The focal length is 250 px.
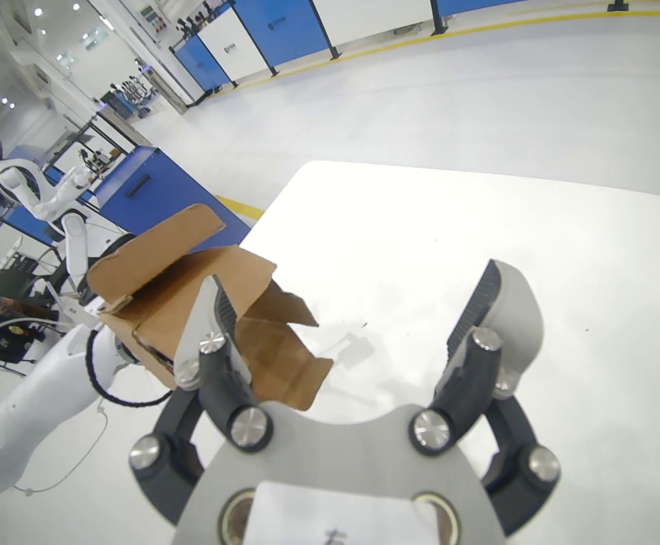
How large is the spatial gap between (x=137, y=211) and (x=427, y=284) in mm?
1405

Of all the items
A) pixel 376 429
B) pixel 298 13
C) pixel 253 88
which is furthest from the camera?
pixel 253 88

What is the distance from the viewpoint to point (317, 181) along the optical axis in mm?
730

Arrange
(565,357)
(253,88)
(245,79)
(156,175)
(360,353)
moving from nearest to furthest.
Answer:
(565,357) < (360,353) < (156,175) < (253,88) < (245,79)

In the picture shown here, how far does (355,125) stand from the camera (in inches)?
85.24

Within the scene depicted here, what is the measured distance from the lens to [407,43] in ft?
8.701

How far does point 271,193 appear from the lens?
214.4 centimetres

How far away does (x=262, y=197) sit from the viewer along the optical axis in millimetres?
2168

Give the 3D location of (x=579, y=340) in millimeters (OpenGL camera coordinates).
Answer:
(309, -108, -311)

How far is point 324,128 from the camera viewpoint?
2.363 m

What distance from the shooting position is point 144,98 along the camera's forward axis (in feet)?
16.593

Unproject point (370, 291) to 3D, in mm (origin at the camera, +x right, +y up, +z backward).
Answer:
(58, -63, -470)

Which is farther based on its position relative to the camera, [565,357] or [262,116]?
[262,116]

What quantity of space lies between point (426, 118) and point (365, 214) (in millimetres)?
1624

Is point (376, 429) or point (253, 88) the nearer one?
point (376, 429)

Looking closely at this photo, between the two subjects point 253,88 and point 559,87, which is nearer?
point 559,87

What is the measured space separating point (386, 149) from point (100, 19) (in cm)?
665.0

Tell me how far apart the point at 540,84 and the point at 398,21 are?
197.4cm

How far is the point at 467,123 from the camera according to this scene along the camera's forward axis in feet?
5.251

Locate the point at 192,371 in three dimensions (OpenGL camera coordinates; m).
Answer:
(-0.049, -0.037, -0.078)

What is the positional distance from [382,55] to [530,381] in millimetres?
3417

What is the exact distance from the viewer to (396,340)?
404 mm

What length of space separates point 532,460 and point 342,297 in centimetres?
43.0
